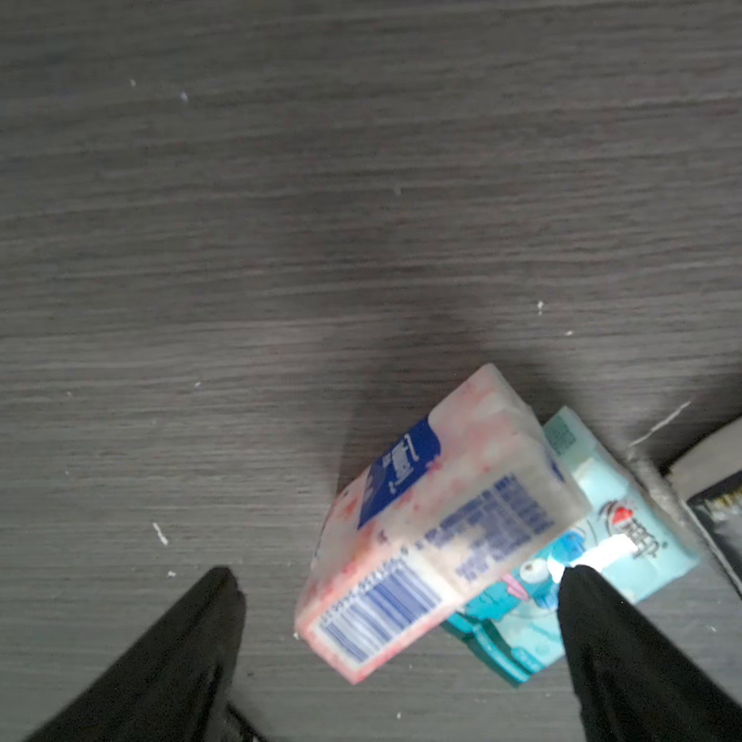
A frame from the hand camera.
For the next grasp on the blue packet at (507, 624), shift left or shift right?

right

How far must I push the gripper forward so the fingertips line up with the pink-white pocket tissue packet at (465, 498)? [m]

0.006

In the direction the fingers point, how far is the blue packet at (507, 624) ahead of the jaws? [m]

0.016

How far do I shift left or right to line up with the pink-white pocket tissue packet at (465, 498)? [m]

right 0.016

